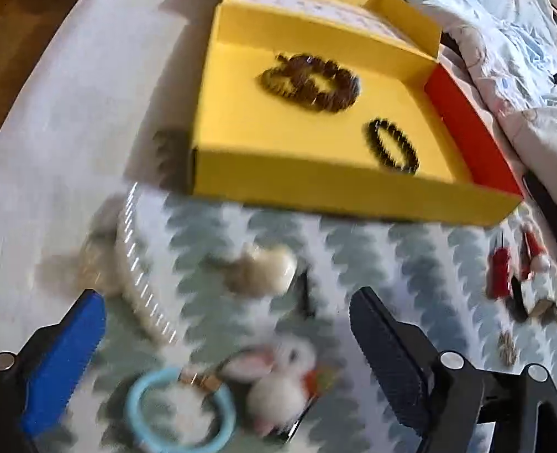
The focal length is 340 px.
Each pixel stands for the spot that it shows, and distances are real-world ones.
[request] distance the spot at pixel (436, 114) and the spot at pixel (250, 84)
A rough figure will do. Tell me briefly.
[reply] 11 inches
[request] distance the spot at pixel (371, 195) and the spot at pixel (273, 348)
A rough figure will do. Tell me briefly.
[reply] 6 inches
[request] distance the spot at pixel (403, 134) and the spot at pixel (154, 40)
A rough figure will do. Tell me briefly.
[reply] 12 inches
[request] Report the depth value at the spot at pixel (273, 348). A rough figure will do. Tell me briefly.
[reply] Estimated at 8 inches.
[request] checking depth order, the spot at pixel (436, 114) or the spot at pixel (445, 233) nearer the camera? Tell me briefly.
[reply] Looks like the spot at pixel (445, 233).
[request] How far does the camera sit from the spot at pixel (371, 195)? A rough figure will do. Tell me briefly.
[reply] Somewhere near 11 inches.
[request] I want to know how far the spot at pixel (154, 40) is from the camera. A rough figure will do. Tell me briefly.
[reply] Around 13 inches.
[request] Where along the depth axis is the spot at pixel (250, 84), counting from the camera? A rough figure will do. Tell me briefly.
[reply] About 14 inches from the camera.
